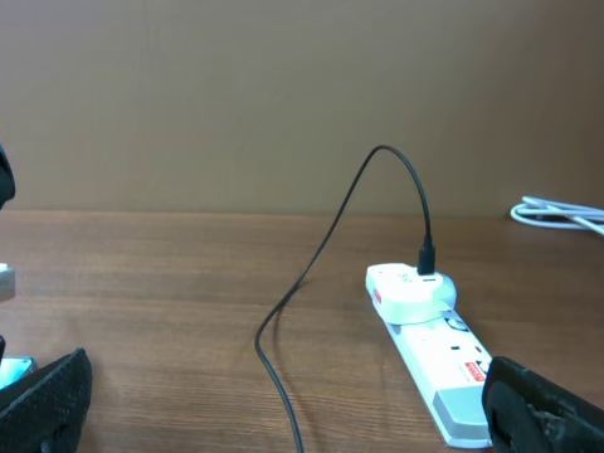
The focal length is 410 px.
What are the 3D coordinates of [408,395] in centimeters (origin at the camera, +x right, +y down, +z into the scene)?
(8.4, 13.4, 32.4)

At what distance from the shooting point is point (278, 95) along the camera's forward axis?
572 millimetres

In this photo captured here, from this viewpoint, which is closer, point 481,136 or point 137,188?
point 481,136

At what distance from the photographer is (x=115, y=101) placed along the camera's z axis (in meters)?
0.580

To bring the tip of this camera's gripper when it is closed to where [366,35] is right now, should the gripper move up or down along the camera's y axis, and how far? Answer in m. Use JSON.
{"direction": "up", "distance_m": 0.285}

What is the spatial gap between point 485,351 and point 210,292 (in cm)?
27.6

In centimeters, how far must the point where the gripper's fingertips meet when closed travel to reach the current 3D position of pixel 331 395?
25.1

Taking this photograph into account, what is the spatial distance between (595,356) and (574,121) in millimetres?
356

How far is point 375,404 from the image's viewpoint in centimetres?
31.6

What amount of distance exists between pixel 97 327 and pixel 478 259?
44.6 centimetres

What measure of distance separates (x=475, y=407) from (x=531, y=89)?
45.7 cm

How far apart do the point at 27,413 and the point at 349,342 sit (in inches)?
13.02

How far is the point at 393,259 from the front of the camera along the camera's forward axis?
51.9 centimetres

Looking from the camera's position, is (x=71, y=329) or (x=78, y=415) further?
(x=71, y=329)

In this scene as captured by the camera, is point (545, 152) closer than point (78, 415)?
No

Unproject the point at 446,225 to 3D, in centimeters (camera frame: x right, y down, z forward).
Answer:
(21.2, -0.1, 61.0)

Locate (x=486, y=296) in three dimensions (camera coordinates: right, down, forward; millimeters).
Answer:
(200, 76, 451)

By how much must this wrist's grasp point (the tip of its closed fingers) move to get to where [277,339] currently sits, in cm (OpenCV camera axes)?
(-2.0, 7.1, 28.8)

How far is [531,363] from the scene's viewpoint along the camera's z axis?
36.1 centimetres

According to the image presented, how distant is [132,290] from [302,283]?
19.1cm

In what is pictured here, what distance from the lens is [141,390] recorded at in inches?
12.71

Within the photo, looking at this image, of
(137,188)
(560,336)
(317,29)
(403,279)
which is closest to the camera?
(403,279)

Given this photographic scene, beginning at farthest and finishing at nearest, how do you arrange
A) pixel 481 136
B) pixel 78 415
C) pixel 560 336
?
pixel 481 136 → pixel 560 336 → pixel 78 415

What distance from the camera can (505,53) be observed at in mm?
542

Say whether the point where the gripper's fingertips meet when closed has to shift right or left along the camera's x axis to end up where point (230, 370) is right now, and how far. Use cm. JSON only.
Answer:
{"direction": "left", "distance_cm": 5.7}

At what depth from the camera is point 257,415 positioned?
30.5 cm

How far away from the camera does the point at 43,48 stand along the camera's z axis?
0.549 m
